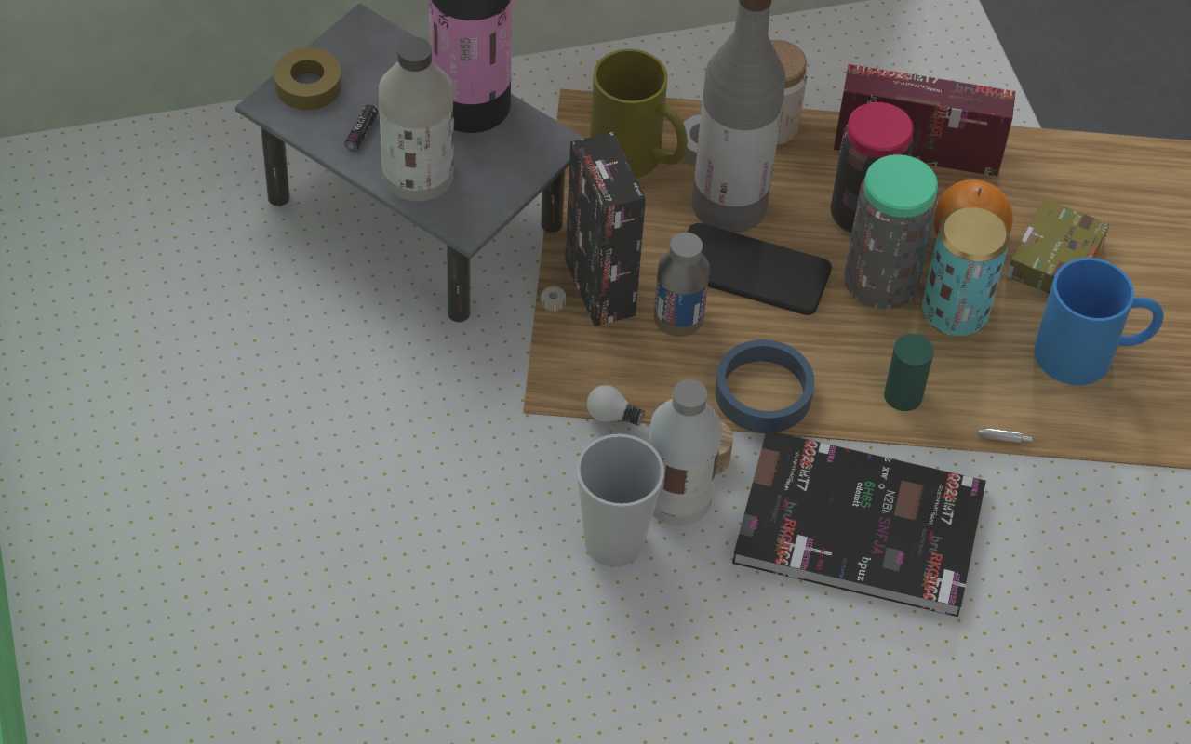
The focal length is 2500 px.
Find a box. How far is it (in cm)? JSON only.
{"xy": [1055, 244], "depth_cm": 244.6}
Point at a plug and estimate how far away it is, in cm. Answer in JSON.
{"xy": [1003, 435], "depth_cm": 232.6}
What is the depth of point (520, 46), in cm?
281.0
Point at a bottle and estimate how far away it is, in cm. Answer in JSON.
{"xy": [686, 454], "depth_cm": 217.7}
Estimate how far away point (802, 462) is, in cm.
229.2
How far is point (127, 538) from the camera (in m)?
2.235
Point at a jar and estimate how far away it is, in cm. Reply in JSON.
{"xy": [890, 232], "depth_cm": 232.5}
